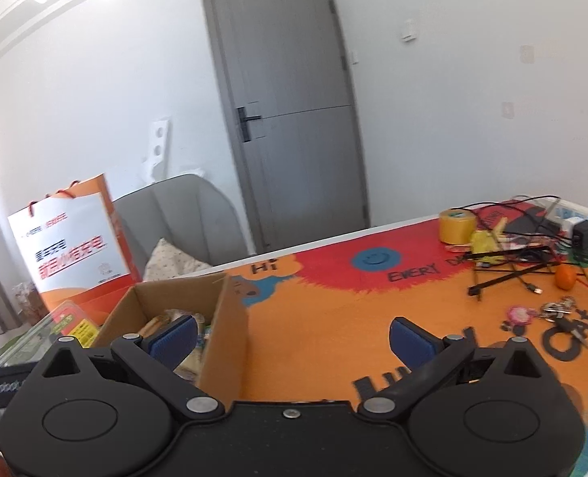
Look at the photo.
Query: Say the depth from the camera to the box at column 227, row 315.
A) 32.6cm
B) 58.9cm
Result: A
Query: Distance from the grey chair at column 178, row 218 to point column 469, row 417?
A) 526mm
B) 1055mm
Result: B
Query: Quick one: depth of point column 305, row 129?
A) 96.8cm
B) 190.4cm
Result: B
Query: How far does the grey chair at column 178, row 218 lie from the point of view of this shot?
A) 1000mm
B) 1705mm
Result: A
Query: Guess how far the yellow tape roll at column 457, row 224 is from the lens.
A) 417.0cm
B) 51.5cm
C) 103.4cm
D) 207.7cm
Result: B
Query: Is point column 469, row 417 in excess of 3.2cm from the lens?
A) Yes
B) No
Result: A
